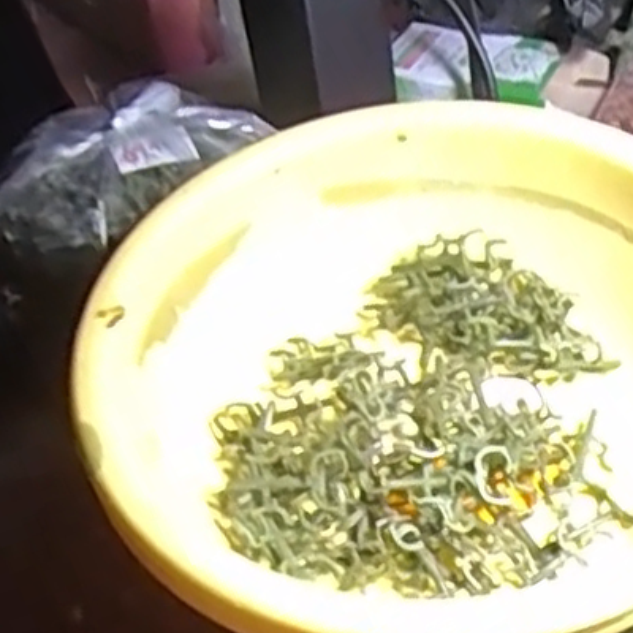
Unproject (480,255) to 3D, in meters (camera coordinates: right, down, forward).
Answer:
(0.068, -0.025, 0.407)

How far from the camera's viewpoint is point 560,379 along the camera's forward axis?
1.276 ft

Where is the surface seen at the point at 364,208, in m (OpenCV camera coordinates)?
(0.021, -0.045, 0.421)

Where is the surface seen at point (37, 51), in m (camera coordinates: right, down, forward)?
(-0.276, -0.264, 1.059)

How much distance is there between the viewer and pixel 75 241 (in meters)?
0.439

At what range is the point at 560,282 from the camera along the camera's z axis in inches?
16.04

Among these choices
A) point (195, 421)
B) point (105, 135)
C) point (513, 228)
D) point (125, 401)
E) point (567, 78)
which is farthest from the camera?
point (567, 78)

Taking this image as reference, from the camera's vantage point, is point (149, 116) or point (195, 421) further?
point (149, 116)

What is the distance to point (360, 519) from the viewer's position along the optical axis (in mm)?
346

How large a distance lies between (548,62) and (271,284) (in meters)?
0.243

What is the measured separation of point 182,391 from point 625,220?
18.2 centimetres

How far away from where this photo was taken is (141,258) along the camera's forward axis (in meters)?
0.368

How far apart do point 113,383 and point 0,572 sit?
10.6 cm

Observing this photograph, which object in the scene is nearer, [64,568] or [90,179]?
[64,568]

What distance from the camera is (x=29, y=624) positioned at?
0.364m

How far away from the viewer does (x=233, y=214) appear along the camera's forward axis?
1.296 feet

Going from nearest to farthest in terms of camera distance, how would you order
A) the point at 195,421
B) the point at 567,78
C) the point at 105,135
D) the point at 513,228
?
the point at 195,421 < the point at 513,228 < the point at 105,135 < the point at 567,78

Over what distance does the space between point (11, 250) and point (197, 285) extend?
0.393ft

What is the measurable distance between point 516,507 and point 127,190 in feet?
0.718

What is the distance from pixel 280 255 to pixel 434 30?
248 mm

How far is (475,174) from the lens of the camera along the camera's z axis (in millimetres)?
409

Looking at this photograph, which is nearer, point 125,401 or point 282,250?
point 125,401

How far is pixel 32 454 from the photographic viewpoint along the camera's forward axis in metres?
0.433
